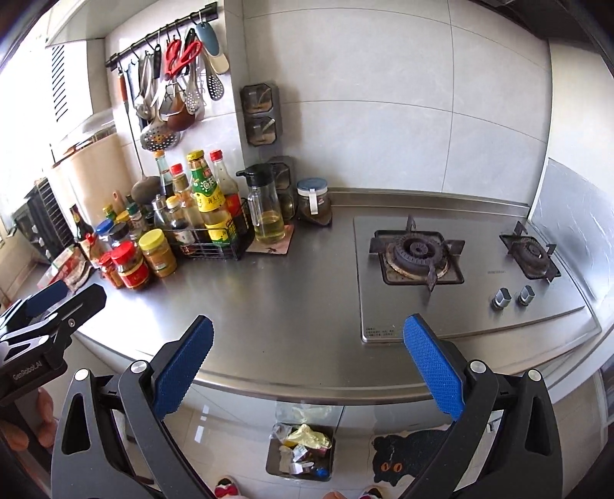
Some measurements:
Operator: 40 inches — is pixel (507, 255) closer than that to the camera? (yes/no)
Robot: Yes
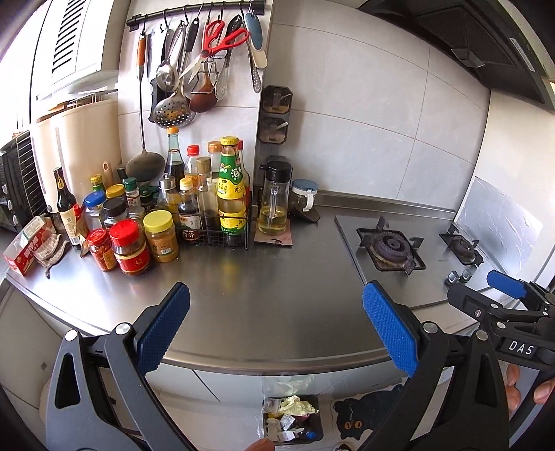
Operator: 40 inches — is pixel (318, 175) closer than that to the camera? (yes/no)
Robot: Yes
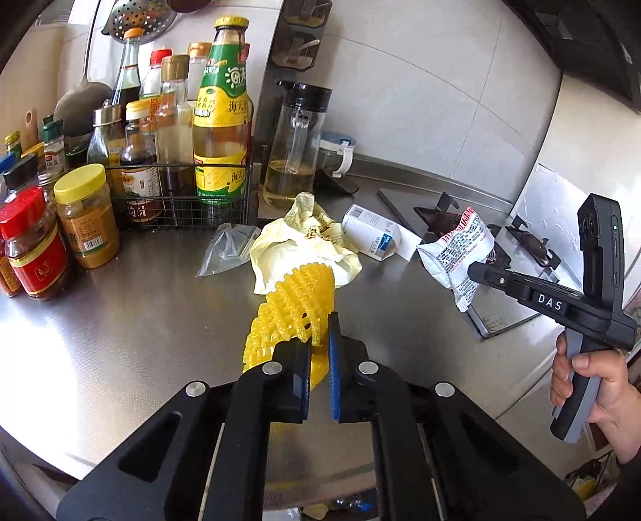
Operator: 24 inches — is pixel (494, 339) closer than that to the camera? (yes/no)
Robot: Yes
